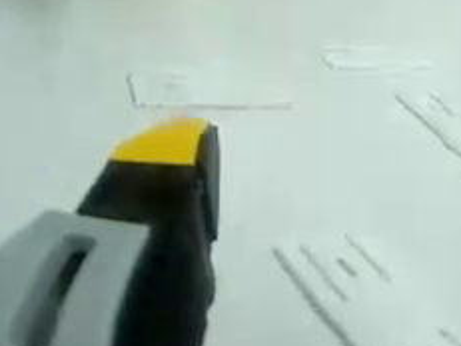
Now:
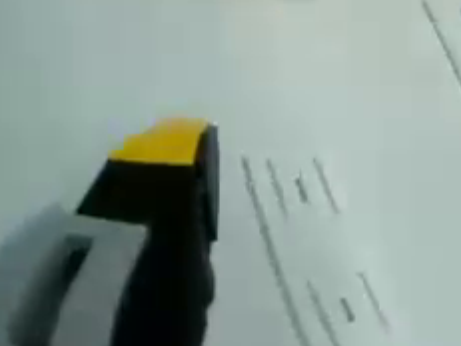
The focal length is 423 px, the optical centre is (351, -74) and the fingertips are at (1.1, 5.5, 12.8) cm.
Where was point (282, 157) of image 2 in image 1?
[313, 241]
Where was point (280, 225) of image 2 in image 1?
[337, 304]
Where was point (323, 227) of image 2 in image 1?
[381, 297]
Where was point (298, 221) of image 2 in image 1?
[355, 297]
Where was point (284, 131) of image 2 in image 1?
[300, 219]
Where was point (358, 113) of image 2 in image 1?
[371, 191]
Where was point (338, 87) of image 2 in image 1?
[343, 173]
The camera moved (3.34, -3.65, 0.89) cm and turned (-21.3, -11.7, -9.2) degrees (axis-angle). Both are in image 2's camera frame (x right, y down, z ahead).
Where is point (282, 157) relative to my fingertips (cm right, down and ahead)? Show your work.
Same point in image 1: (313, 241)
Lens distortion: too large to triangulate
Depth by eye: about 17.6 cm
Right of the camera: about -3.2 cm
Down from the camera: about 10.8 cm
From the fingertips = (right, down, depth) - fingertips = (-3.2, 10.8, 17.6) - (1.1, 5.5, 12.8) = (-4.3, 5.3, 4.8) cm
Between the fingers? no
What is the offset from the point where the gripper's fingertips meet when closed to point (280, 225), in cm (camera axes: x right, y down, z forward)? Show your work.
Same point in image 1: (337, 304)
Lens distortion: too large to triangulate
Depth by eye: about 14.7 cm
Right of the camera: about -3.1 cm
Down from the camera: about 12.8 cm
From the fingertips = (right, down, depth) - fingertips = (-3.1, 12.8, 14.7) - (1.1, 5.5, 12.8) = (-4.2, 7.3, 1.9) cm
Between the fingers? no
